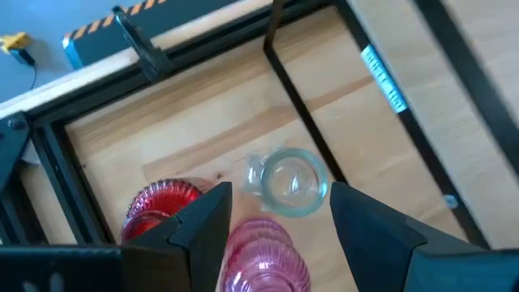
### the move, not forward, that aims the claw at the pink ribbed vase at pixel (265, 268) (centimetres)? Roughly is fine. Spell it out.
left by one centimetre and down by seven centimetres

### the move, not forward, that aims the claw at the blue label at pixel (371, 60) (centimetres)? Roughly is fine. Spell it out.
right by five centimetres and up by five centimetres

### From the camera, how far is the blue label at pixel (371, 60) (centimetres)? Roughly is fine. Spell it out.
thirteen centimetres

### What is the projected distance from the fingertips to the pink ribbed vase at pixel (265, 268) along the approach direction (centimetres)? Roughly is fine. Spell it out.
three centimetres

